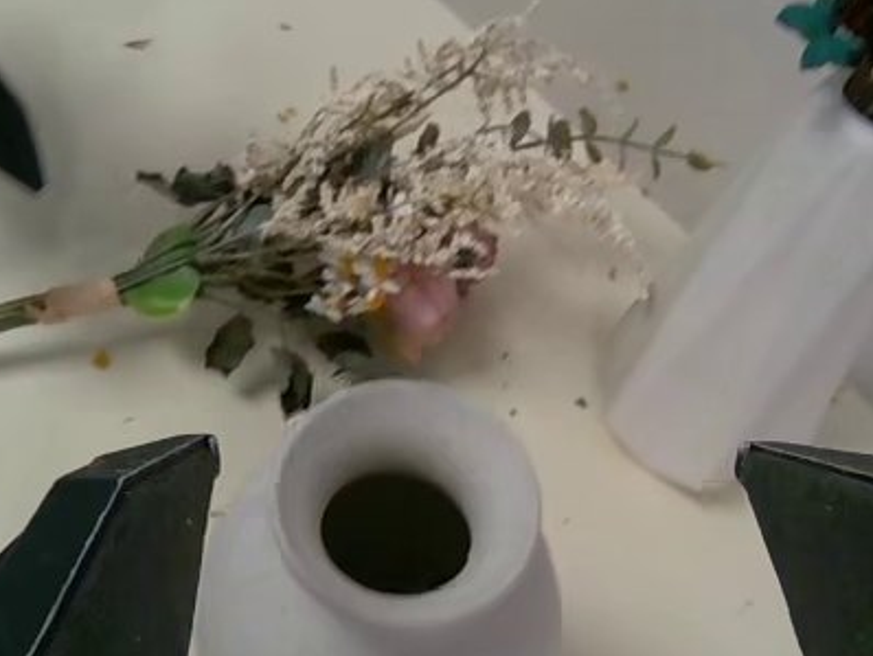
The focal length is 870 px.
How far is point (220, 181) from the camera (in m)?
0.35
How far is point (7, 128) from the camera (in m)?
0.31
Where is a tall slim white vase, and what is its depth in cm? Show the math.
Position in the image: (740, 356)
Endpoints: (667, 476), (857, 112)
Apparent size = sqrt((857 - 667)^2 + (476 - 112)^2) = 411 px
Physical size: about 14.4 cm
Distance = focal length * physical size / apparent size = 870 * 14.4 / 411 = 30.5 cm
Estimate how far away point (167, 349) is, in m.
0.33
